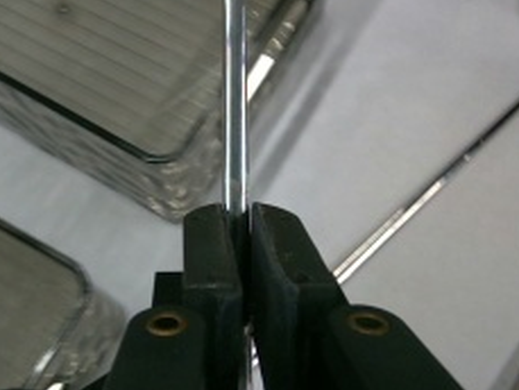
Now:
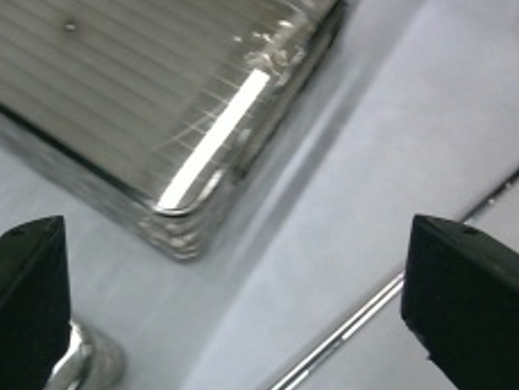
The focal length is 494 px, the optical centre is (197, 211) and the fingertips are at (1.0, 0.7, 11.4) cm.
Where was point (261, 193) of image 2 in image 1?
[251, 156]
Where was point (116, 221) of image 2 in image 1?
[112, 186]
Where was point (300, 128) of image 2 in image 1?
[285, 92]
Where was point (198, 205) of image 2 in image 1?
[183, 149]
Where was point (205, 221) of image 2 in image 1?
[192, 172]
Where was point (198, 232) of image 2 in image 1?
[187, 185]
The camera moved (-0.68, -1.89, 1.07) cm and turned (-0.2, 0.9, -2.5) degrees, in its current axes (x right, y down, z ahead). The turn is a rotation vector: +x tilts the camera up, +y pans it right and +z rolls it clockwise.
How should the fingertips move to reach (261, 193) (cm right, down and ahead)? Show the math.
Match in image 1: (251, 156)
Lens distortion: small
Corrected for the turn = (251, 156) rotated by (0.2, -0.9, 2.5) degrees = (246, 157)
Shift in y = 157 - 193 = -36 px
Pixels from centre = 157 - 211 = -54 px
Depth = (focal length * move down - pixels from centre * move ahead) / shift = (494 * (-1.89) - (-54) * 1.07) / (-36) = (-933.66 - (-57.78)) / (-36) = -875.88 / (-36) = 24.3 cm
Right of the camera = (x - centre x) * depth / focal length = (261 - 197) * 24.3 / 494 = 3.1 cm
Down from the camera = (y - centre y) * depth / focal length = (193 - 211) * 24.3 / 494 = -0.9 cm
Offset = (right, down, depth) - fingertips = (3.1, -0.9, 24.3) - (1.0, 0.7, 11.4) = (2.1, -1.6, 12.9) cm
If I closed now, would that point be between the fingertips? no
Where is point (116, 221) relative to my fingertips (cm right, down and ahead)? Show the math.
Match in image 1: (112, 186)
Lens distortion: small
Corrected for the turn = (112, 186) rotated by (0.2, -0.9, 2.5) degrees = (105, 180)
Shift in y = 180 - 221 = -41 px
Pixels from centre = 180 - 211 = -31 px
Depth = (focal length * move down - pixels from centre * move ahead) / shift = (494 * (-1.89) - (-31) * 1.07) / (-41) = (-933.66 - (-33.17)) / (-41) = -900.49 / (-41) = 22.0 cm
Right of the camera = (x - centre x) * depth / focal length = (116 - 197) * 22.0 / 494 = -3.6 cm
Down from the camera = (y - centre y) * depth / focal length = (221 - 211) * 22.0 / 494 = 0.4 cm
Offset = (right, down, depth) - fingertips = (-3.6, 0.4, 22.0) - (1.0, 0.7, 11.4) = (-4.6, -0.3, 10.6) cm
If I closed now, would that point be between the fingertips? no
